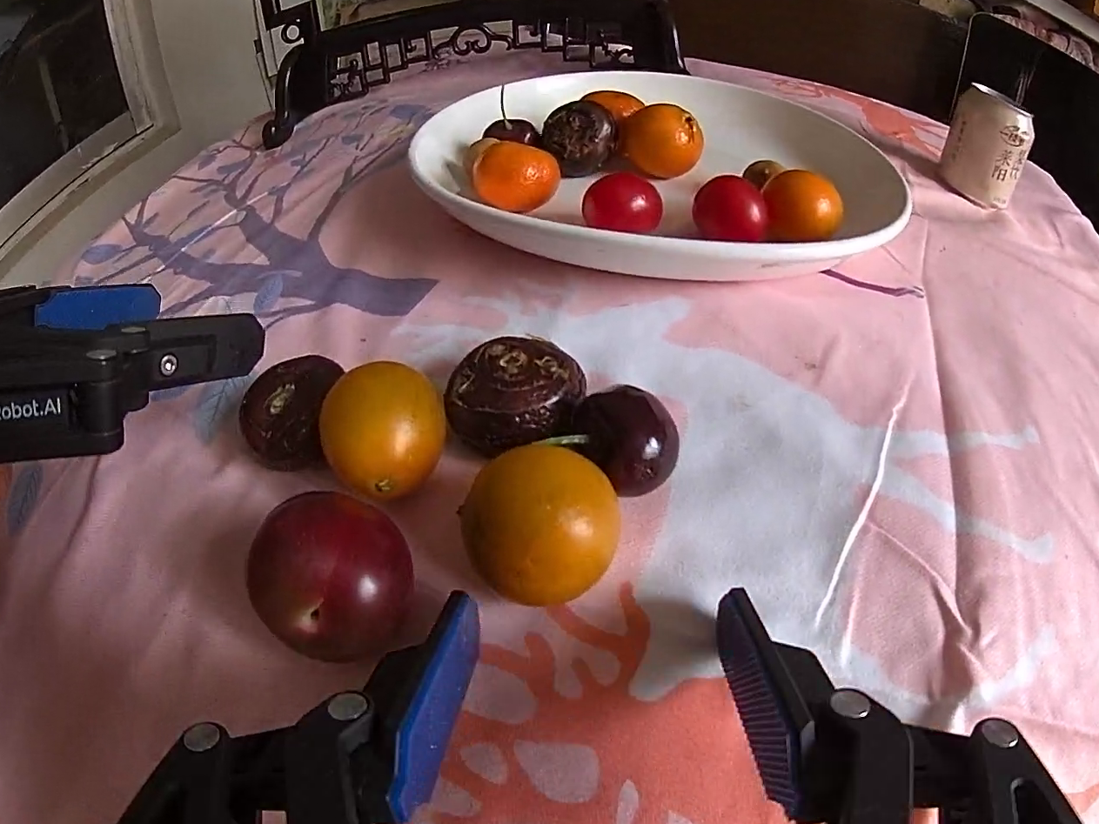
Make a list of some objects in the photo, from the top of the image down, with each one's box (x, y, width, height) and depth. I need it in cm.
1. white oval plate: [408, 70, 504, 211]; 29.3 cm
2. beige drink can: [940, 84, 95, 125]; 25.0 cm
3. orange fruit: [582, 90, 62, 33]; 24.0 cm
4. orange fruit: [620, 104, 84, 75]; 22.4 cm
5. dark purple cherry: [483, 118, 57, 29]; 23.2 cm
6. orange fruit: [471, 141, 89, 72]; 20.1 cm
7. orange fruit: [761, 170, 83, 73]; 19.0 cm
8. red cherry tomato: [581, 172, 82, 60]; 18.9 cm
9. red cherry tomato: [693, 175, 75, 67]; 18.8 cm
10. orange fruit: [318, 361, 128, 139]; 12.6 cm
11. dark purple cherry: [565, 385, 115, 112]; 13.4 cm
12. orange fruit: [459, 444, 161, 162]; 11.1 cm

